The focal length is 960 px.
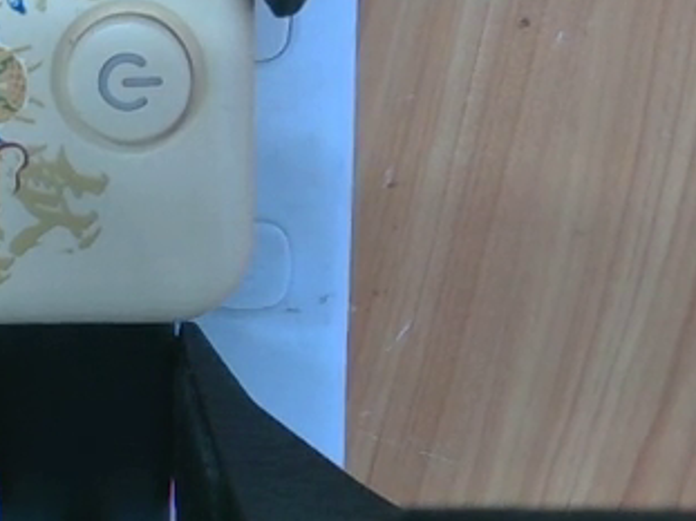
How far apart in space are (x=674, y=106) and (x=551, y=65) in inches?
1.02

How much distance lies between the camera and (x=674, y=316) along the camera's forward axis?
0.715ft

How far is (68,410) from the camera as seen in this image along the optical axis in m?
0.125

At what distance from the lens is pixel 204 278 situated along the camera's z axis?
0.104 metres

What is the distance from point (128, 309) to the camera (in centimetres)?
10.3

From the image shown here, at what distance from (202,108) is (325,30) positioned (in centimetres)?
5.8

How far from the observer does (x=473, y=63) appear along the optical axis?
194mm

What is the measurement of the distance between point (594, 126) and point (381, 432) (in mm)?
75

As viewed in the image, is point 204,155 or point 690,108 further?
point 690,108

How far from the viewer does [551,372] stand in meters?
0.216

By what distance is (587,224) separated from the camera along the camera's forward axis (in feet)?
0.683

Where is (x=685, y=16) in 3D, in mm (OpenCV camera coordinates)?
(62, -47, 199)

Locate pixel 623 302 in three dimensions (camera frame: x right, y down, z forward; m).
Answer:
(0.054, 0.008, 0.215)

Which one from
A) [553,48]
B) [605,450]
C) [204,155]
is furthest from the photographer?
[605,450]

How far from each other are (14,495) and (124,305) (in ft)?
0.138

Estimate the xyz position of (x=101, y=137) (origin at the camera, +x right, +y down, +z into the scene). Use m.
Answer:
(-0.025, -0.013, 0.096)

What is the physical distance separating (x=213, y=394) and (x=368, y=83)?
0.311 ft

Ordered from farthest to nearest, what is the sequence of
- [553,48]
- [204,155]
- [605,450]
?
[605,450]
[553,48]
[204,155]

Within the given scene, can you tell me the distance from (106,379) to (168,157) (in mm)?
40

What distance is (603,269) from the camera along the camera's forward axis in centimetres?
21.2

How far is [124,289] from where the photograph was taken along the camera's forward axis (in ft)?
0.334

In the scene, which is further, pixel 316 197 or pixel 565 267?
pixel 565 267

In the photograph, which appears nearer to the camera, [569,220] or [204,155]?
[204,155]
